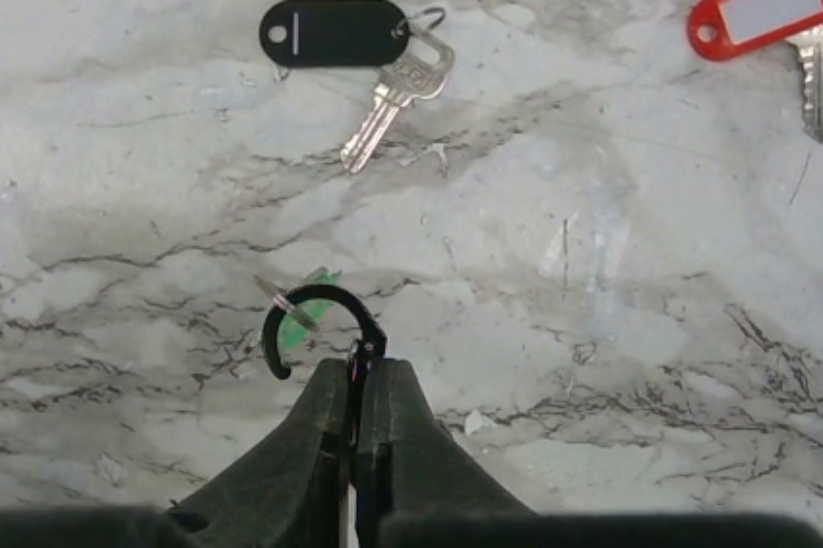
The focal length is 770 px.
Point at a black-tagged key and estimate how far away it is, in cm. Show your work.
Position in the image: (328, 31)
Opposite edges: (260, 32), (407, 32)
Apparent size = 407 − 260 = 147 px
Actual size ≈ 4.8 cm
Depth = focal length × actual size / apparent size = 770 × 4.8 / 147 = 25.1 cm
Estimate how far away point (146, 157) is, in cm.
25.1
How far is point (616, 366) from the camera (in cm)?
25.5
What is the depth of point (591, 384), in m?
0.26
